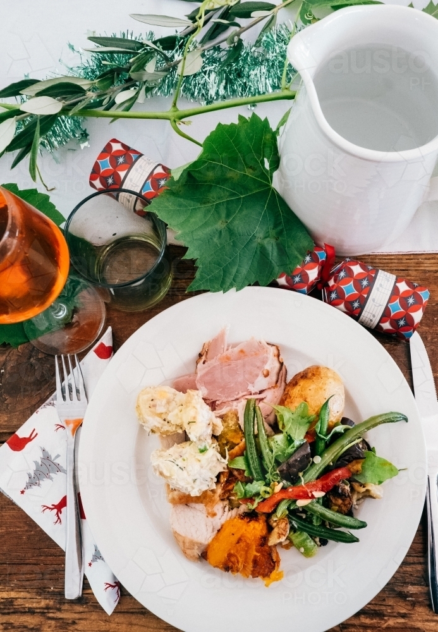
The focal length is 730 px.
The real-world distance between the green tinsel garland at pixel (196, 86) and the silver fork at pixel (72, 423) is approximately 0.29 m.
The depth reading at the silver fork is 0.58 m.
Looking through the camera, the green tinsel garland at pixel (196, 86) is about 0.60 m away.
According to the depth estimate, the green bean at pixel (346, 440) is 0.55 m from the camera.
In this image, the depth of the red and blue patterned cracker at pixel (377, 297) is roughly 0.57 m.
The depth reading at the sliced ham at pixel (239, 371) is 0.58 m.
